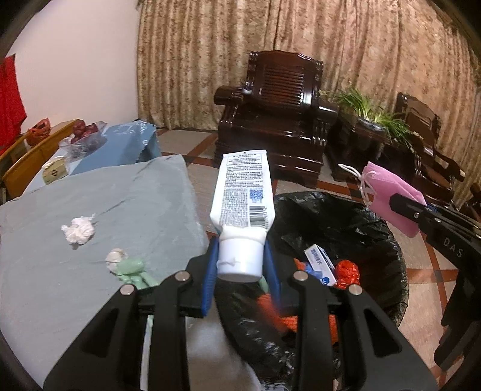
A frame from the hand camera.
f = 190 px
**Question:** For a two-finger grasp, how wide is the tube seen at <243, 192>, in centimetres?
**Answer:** around 4.5 cm

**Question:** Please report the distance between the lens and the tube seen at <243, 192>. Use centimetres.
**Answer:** around 14.6 cm

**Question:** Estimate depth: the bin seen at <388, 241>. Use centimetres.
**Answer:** around 26.2 cm

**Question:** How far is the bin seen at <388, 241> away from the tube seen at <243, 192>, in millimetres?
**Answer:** around 312 mm

